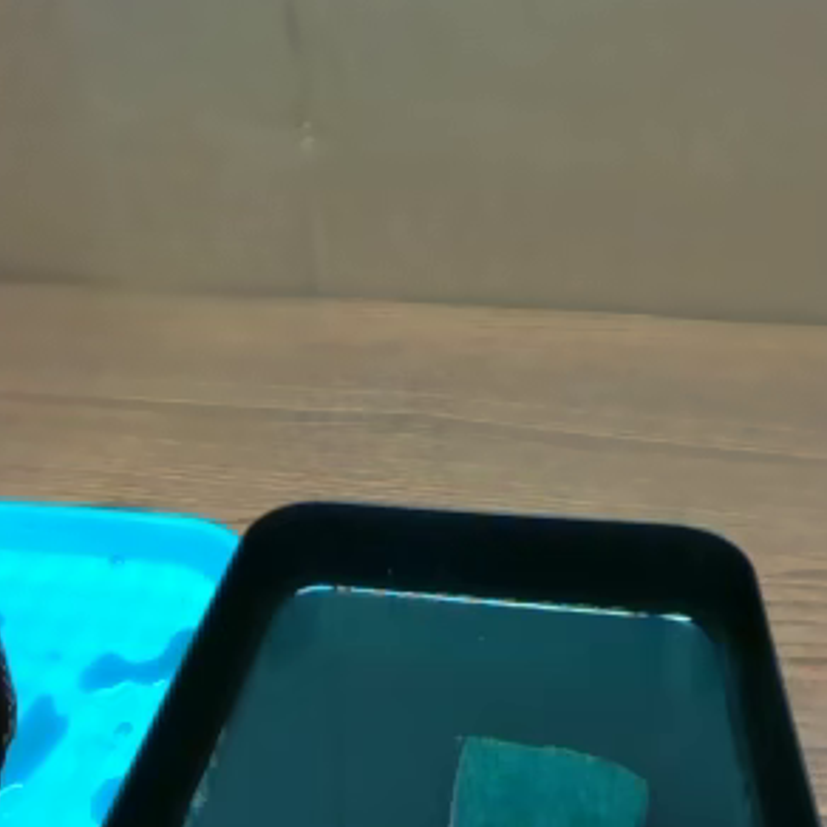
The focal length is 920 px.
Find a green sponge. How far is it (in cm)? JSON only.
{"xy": [539, 794], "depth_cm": 25.7}
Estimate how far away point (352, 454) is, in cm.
47.2
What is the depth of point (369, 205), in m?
0.622
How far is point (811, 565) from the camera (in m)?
0.390
